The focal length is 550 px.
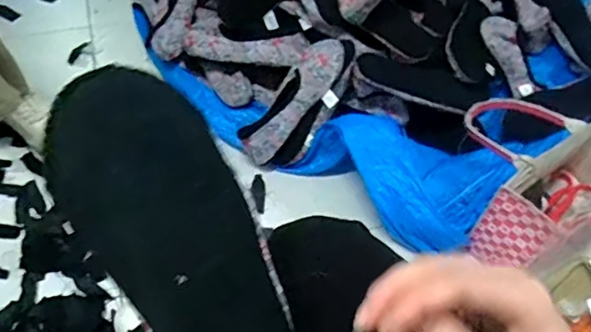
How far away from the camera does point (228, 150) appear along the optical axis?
3.422ft

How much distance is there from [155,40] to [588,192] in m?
0.87

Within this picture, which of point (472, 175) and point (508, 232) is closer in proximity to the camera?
point (508, 232)

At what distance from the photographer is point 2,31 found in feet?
3.96

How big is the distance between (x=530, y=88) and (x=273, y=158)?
1.792 feet

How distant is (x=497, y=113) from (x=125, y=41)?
2.674ft

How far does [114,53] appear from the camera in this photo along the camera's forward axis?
3.947 ft

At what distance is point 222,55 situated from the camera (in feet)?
3.41

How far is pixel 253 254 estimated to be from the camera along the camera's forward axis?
303 mm

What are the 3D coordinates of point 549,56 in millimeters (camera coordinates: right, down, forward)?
(591, -255, 1287)

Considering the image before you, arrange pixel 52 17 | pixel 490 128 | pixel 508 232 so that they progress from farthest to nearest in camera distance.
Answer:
pixel 52 17 → pixel 490 128 → pixel 508 232

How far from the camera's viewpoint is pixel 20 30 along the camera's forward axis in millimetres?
1223

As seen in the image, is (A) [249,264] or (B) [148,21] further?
(B) [148,21]

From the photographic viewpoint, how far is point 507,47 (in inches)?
44.28

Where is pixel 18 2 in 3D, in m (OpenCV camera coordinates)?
(-0.635, -0.376, 1.266)

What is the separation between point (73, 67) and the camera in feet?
3.81

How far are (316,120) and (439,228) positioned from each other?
290 mm

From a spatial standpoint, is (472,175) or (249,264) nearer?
(249,264)

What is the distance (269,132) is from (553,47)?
752 millimetres

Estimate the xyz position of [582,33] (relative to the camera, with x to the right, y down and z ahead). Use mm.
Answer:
(673, -310, 1299)

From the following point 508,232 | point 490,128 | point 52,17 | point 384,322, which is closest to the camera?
point 384,322

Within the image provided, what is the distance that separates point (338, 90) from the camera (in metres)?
1.01

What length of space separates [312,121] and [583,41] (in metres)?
0.73
